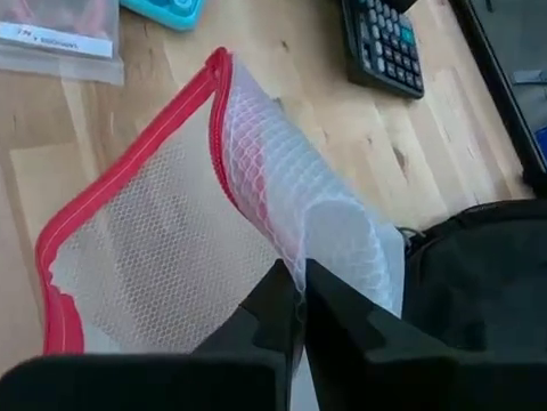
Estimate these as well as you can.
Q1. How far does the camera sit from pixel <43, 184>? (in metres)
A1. 0.248m

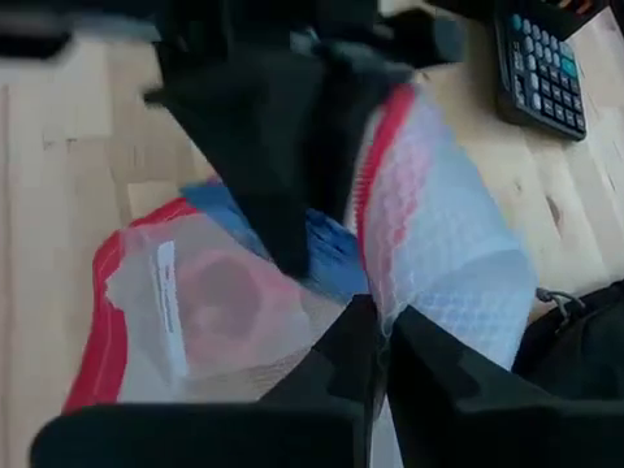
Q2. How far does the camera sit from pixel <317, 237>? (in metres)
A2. 0.149m

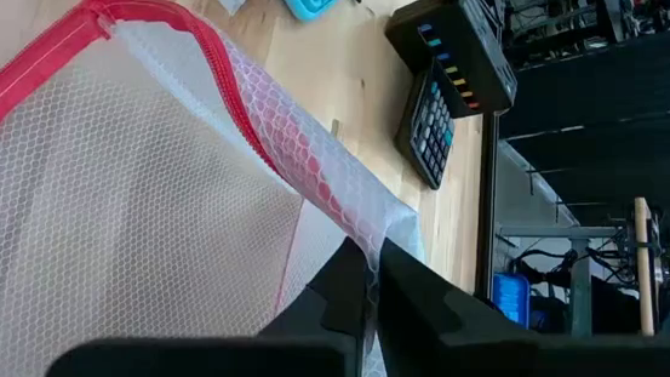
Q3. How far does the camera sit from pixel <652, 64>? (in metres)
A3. 2.302m

